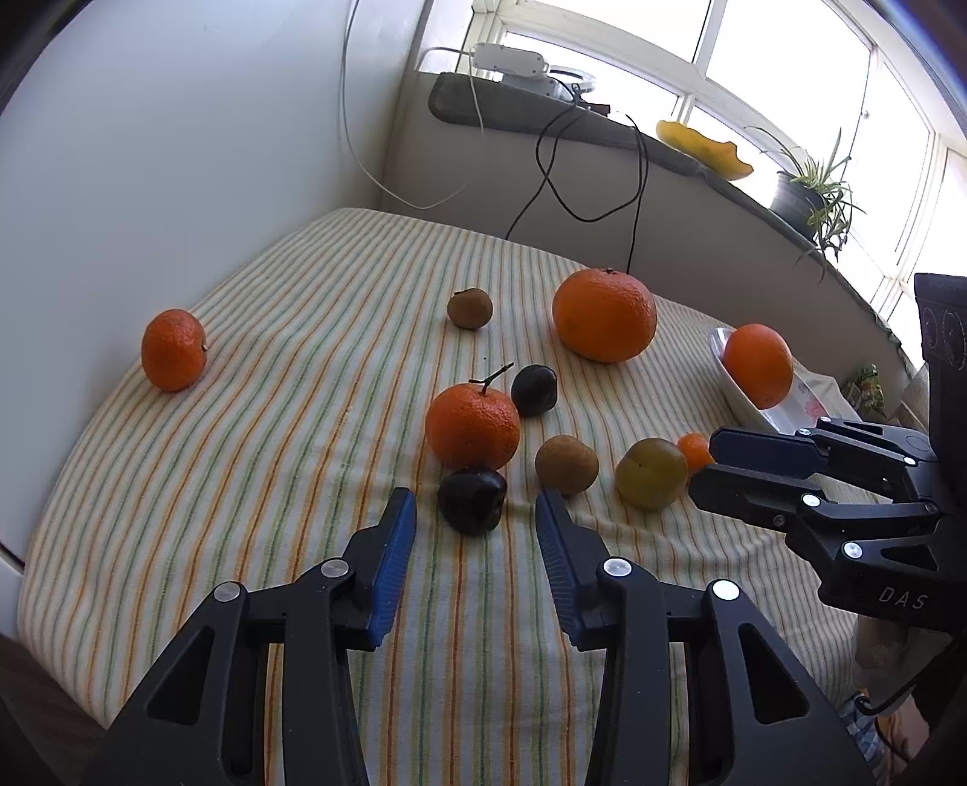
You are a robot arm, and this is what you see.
Question: The stemmed tangerine seen at (473, 427) stays where it is. Does the greenish fruit seen at (651, 473) need to be moved left or right to reach it?
Answer: left

Question: In the image, to move the small kiwi seen at (470, 309) to the greenish fruit seen at (651, 473), is the direction down or up?
Answer: down

Question: Is the small kiwi seen at (470, 309) over 40 mm across? Answer yes or no.
Answer: no

Question: With the lone tangerine seen at (174, 349) as the goal, is the required motion of the stemmed tangerine seen at (473, 427) to the left or to the right in the image?
Answer: left

Question: To end up at the small kiwi seen at (470, 309), does the striped cloth seen at (242, 484) have to move farther from the camera or closer to it?
Answer: farther

Question: Does the stemmed tangerine seen at (473, 427) appear to the left or to the right of the tiny orange seen at (694, 451) in the frame?
Answer: left

